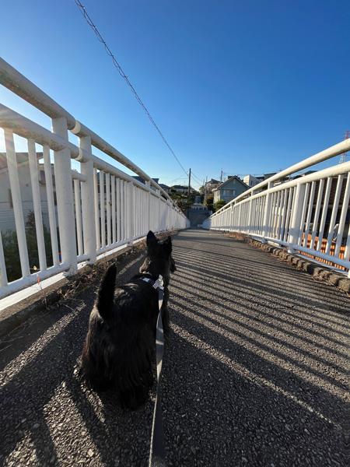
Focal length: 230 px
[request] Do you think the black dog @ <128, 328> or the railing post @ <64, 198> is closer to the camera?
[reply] the black dog
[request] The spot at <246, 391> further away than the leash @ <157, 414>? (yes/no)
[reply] yes
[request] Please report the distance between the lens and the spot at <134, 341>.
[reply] 72.6 cm
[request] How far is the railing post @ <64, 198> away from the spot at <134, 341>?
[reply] 90.2 cm
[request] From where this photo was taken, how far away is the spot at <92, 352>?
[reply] 71.9 cm
